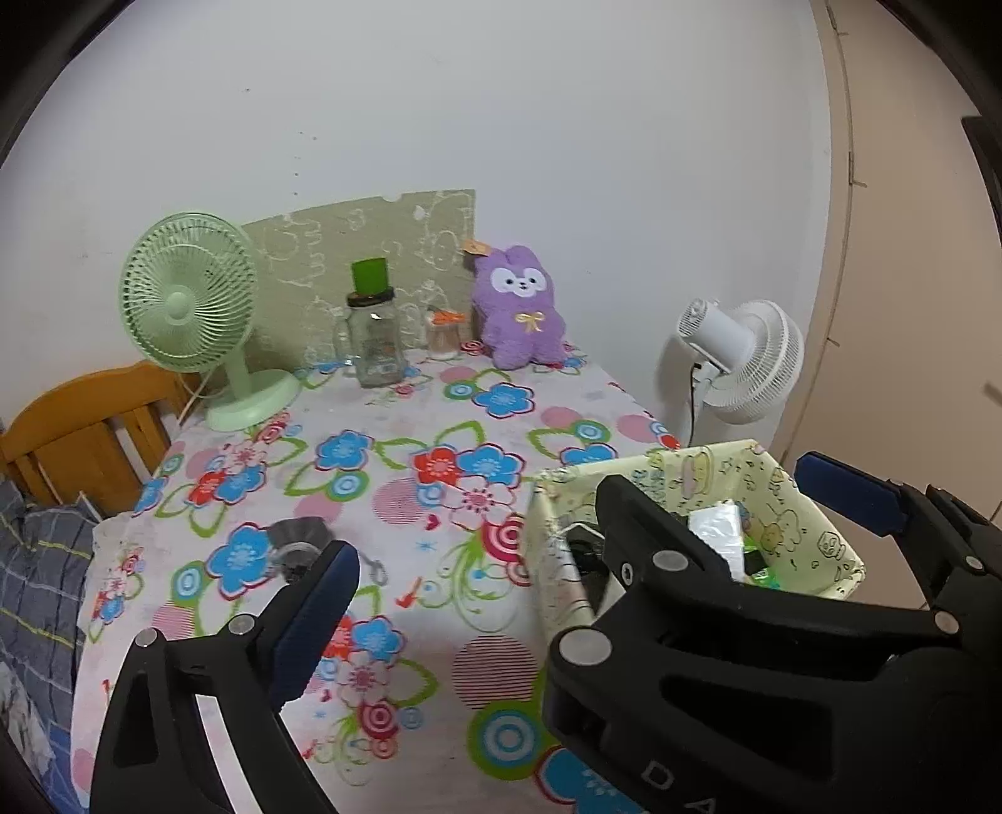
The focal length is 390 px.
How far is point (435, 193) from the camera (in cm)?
54.0
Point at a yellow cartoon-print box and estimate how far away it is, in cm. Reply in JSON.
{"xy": [808, 555], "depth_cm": 20.2}
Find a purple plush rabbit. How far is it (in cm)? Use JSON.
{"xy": [513, 289], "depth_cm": 57.4}
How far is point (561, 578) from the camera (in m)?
0.183
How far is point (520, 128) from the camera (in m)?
0.504
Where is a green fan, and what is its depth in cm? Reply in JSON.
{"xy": [213, 295], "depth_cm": 33.6}
